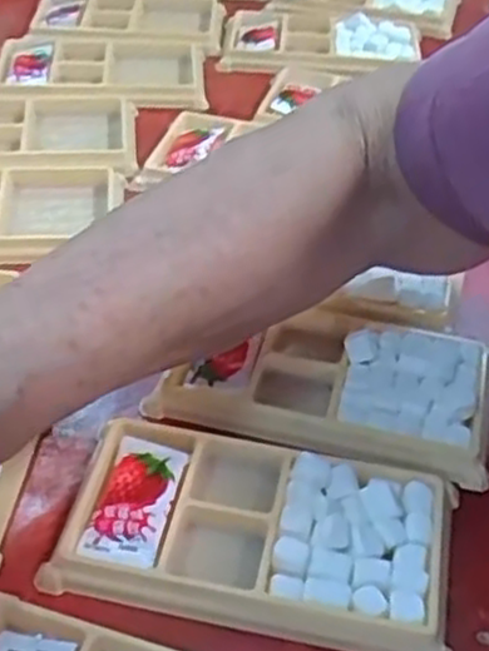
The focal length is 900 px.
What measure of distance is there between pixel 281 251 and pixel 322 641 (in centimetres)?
13.3

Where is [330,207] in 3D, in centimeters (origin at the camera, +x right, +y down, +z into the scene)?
(3.0, -4.1, 32.7)

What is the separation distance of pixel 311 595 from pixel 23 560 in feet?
0.335

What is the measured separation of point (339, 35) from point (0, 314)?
17.11 inches

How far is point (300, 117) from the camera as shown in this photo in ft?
1.121

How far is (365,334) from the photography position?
0.394 meters

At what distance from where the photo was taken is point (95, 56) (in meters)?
0.607

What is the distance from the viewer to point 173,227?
1.003 feet

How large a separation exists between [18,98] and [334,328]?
0.268m

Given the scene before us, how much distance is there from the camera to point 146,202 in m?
0.313

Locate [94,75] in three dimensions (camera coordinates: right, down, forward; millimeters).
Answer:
(-97, -159, 586)

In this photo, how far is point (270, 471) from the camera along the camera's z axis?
342mm

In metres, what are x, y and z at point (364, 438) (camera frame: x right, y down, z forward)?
(0.046, 0.045, 0.352)

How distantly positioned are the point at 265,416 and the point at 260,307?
51mm

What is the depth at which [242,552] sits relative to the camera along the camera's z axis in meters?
0.312

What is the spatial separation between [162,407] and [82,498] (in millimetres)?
58

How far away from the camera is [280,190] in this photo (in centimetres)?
31.4

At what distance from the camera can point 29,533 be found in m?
0.318
